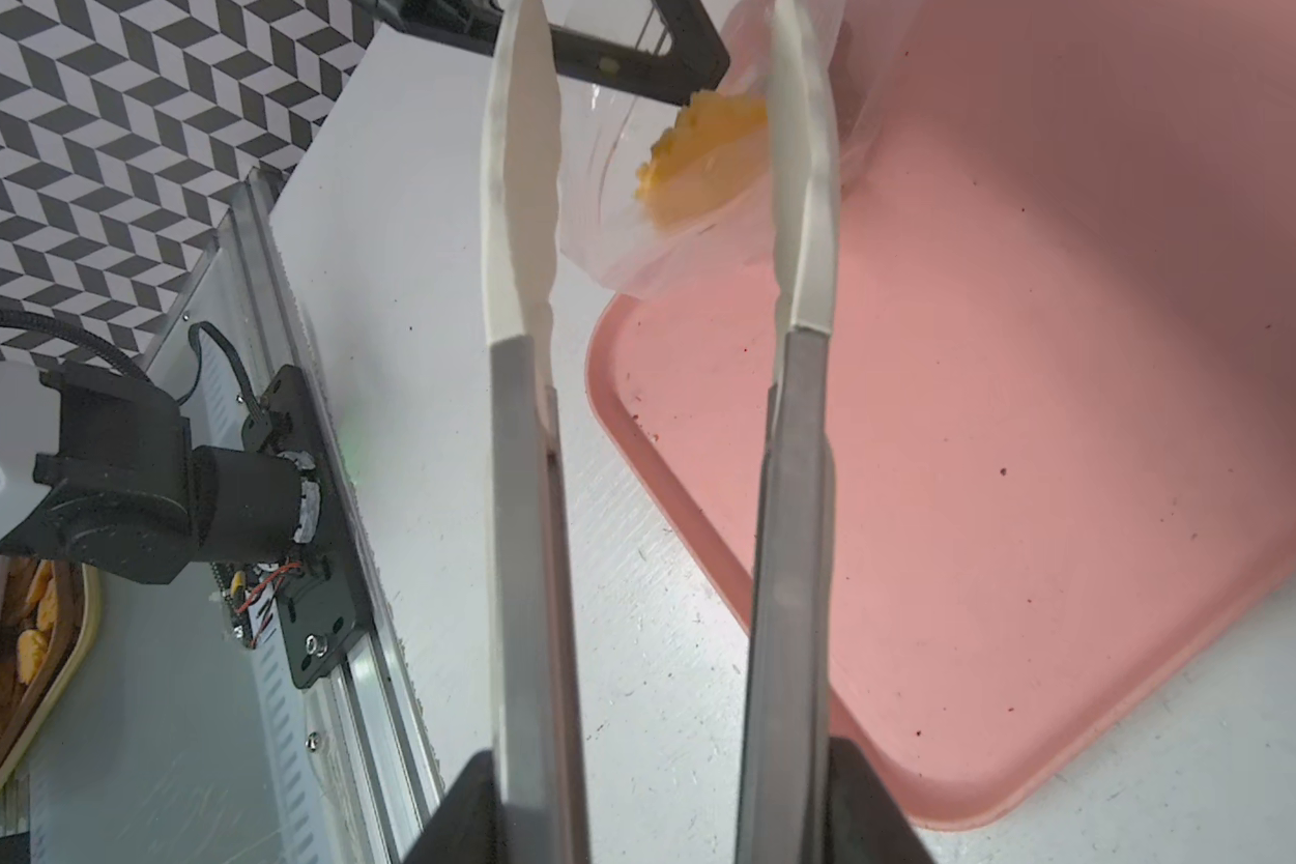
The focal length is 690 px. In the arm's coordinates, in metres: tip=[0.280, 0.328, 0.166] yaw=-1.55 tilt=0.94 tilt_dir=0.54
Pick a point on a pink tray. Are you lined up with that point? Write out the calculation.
Pink tray: at (1201, 276)
Where the gripper would land if lowered straight down: (647, 791)
Gap right in the image ≈ 0.091 m
Gap up in the image ≈ 0.107 m
Image right, in the arm's axes = (cos(yaw), sin(yaw)) = (cos(-1.55), sin(-1.55)) = (0.021, -1.000)
Image up, in the arm's axes = (-sin(yaw), cos(yaw)) = (1.000, 0.021)
Move = gap right × image right + gap up × image up = 0.091 × (0.021, -1.000) + 0.107 × (1.000, 0.021) = (0.109, -0.089) m
Goal = tip + move = (0.280, 0.328) + (0.109, -0.089) = (0.389, 0.239) m
Distance to move = √(0.109² + (-0.089)²) = 0.141 m
Lined up (within 0.02 m)? 0.141 ≥ 0.02, so no
